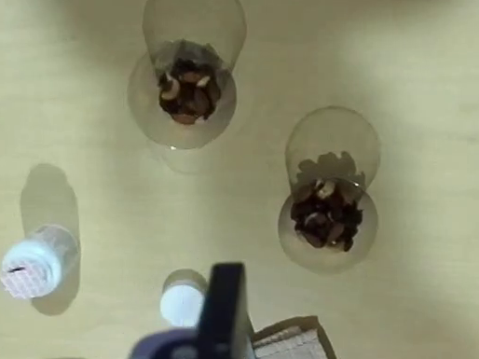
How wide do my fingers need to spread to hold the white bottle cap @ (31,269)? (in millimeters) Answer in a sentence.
The breadth of the white bottle cap @ (31,269) is about 49 millimeters.
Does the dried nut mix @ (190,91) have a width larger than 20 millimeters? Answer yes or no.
yes
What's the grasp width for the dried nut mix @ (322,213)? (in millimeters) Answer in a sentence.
Measured across, the dried nut mix @ (322,213) comes to 66 millimeters.
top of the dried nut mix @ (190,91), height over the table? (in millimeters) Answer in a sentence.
Measured up from the table, the highest point of the dried nut mix @ (190,91) is at 18 millimeters.
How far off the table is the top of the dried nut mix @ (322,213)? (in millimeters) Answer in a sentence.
The top of the dried nut mix @ (322,213) is 41 millimeters above the table.
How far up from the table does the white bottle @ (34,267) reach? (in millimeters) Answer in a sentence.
The white bottle @ (34,267) stands 88 millimeters high.
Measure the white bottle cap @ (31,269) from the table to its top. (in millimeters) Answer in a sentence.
In this pose, the height of the white bottle cap @ (31,269) is 88 millimeters.
